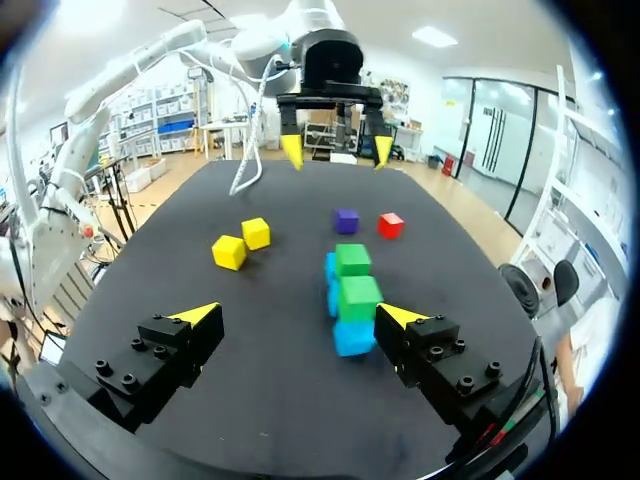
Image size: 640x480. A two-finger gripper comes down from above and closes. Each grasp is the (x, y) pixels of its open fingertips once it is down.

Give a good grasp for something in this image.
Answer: [[375, 219], [402, 240]]

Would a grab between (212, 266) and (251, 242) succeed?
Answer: No

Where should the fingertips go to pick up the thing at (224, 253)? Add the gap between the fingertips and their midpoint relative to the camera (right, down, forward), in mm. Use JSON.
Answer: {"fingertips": [[211, 263], [249, 250]], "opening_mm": 55, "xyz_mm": [-100, 32, 265]}

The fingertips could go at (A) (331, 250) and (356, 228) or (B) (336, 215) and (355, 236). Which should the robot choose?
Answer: B

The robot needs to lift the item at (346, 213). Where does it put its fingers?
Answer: [[324, 224], [365, 225]]

